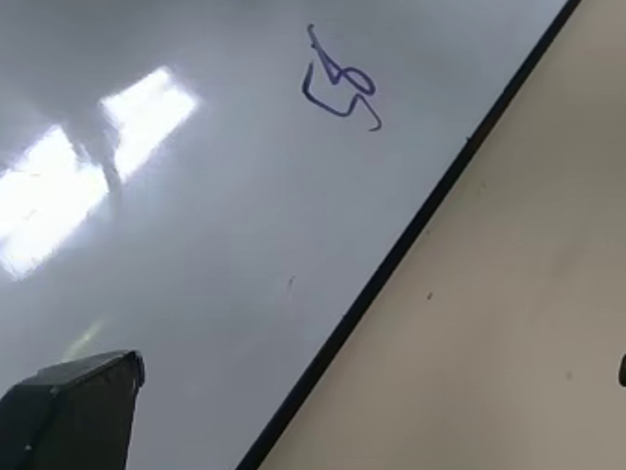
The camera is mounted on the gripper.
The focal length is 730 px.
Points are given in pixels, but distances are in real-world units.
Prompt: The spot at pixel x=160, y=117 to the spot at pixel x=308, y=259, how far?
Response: 5.0 centimetres

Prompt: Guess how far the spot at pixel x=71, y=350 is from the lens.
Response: The camera is 15.4 centimetres from the spot at pixel x=71, y=350.

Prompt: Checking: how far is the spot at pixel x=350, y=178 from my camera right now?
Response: About 19.7 centimetres.

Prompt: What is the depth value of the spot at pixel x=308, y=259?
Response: 18.6 centimetres from the camera.

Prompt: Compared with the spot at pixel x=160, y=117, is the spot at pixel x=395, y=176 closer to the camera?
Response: no

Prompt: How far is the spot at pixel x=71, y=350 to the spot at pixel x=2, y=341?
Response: About 1.4 centimetres apart.

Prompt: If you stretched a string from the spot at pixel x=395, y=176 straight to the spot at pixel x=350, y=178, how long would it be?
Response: Just about 1.4 centimetres.

